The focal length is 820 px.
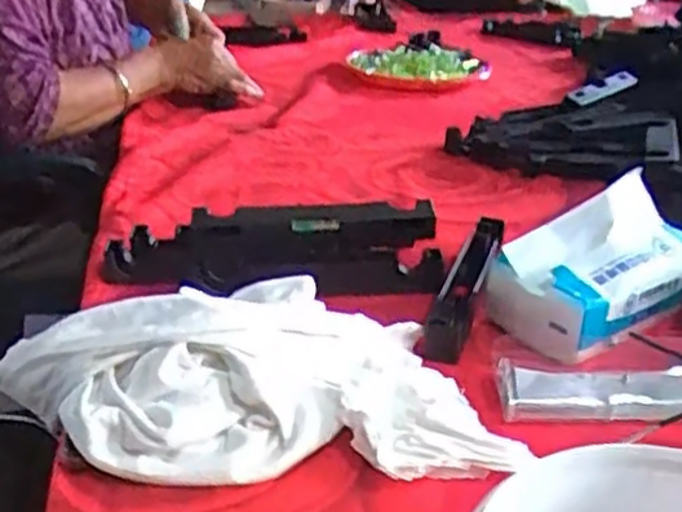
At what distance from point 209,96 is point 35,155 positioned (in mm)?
242

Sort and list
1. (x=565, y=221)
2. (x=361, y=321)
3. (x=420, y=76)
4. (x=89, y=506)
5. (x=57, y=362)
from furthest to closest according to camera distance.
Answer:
(x=420, y=76) → (x=565, y=221) → (x=361, y=321) → (x=57, y=362) → (x=89, y=506)

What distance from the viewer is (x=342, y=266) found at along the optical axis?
0.655m

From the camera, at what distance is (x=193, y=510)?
1.424ft

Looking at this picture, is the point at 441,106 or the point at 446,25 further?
the point at 446,25

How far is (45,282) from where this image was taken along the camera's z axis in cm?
99.1

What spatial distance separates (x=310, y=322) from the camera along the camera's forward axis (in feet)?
1.715

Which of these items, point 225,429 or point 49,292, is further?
point 49,292

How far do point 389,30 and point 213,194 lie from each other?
2.748 ft

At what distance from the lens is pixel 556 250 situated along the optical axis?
62.2 centimetres

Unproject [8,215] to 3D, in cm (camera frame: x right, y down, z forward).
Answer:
(-37.2, -4.6, 93.5)

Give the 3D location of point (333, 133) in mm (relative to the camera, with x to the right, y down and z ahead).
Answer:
(-9, -154, 1037)

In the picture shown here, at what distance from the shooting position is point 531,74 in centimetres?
136.3

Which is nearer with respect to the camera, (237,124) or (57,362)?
(57,362)

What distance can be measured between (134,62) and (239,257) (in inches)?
20.67

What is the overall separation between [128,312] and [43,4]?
1.778 feet

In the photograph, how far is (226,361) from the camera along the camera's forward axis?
1.580 feet

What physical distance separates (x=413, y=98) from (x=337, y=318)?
0.636 m

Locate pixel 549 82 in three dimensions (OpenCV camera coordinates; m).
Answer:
(0.335, -0.279, 1.300)

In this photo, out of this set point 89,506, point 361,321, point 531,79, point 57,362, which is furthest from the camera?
point 531,79

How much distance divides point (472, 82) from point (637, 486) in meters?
0.843

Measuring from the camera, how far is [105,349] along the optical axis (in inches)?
19.25

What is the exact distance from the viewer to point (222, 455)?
450 mm
